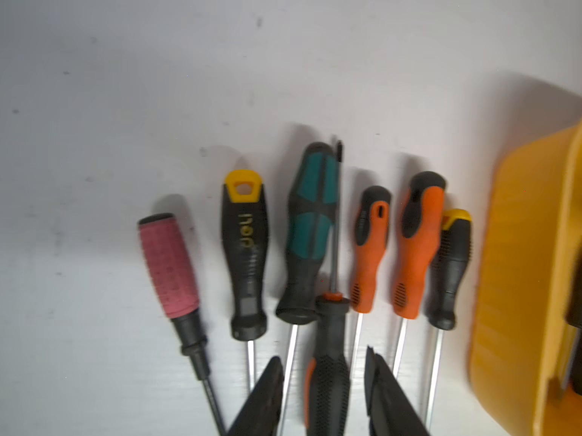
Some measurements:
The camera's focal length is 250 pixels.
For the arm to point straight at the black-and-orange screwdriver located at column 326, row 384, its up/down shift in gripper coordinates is 6.7 cm down.
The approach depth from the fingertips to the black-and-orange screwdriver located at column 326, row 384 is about 3.6 cm.
